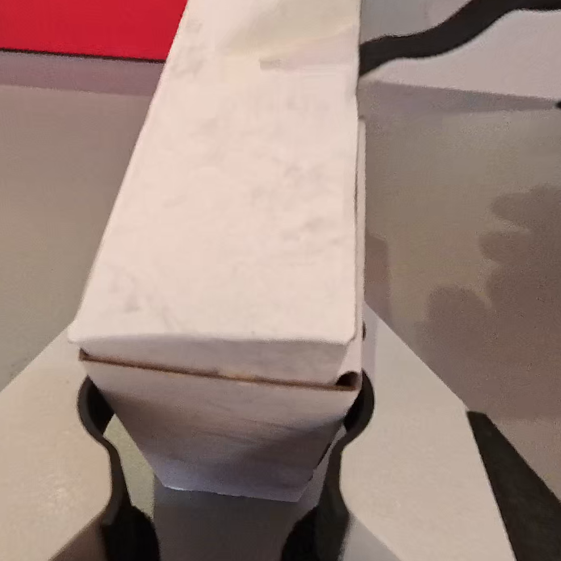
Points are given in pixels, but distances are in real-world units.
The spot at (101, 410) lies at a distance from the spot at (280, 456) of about 4.7 centimeters.
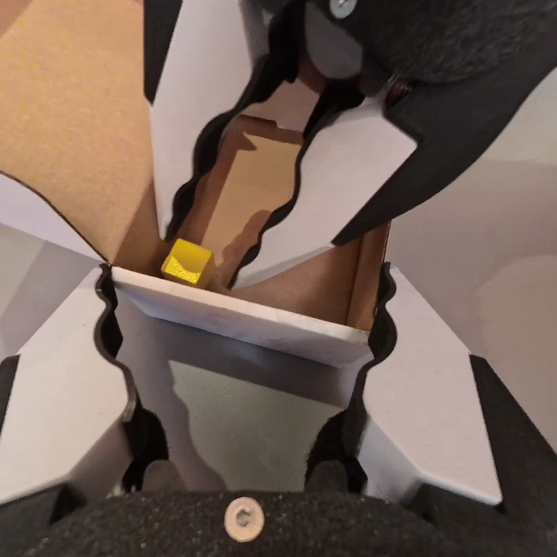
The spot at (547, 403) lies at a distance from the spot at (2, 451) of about 21.5 centimeters.
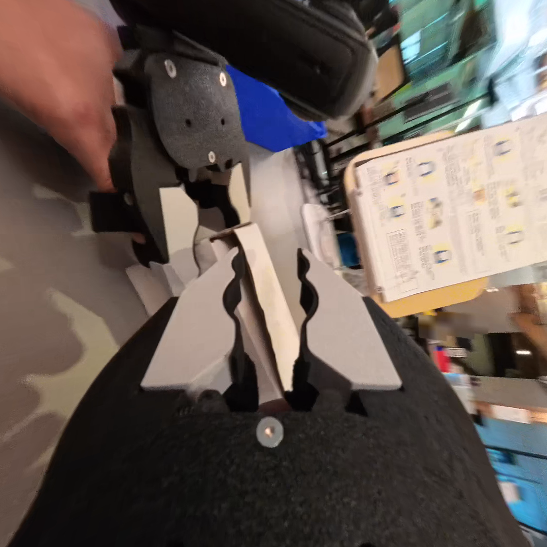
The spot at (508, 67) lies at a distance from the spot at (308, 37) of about 625.2 centimeters.
